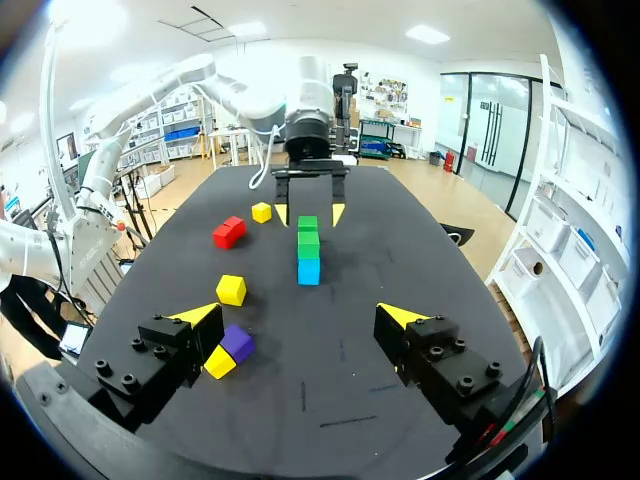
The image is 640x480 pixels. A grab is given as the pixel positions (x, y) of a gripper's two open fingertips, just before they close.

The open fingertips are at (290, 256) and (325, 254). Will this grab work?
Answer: Yes

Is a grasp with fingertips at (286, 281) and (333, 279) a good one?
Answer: No

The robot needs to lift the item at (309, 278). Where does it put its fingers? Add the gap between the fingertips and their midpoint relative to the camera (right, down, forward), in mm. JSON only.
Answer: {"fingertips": [[291, 258], [325, 259]], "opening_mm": 51, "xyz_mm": [4, 39, 309]}

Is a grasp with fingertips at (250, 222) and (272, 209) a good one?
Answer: Yes

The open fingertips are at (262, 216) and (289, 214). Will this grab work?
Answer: No

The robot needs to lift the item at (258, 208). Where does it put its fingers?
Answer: [[248, 217], [275, 214]]

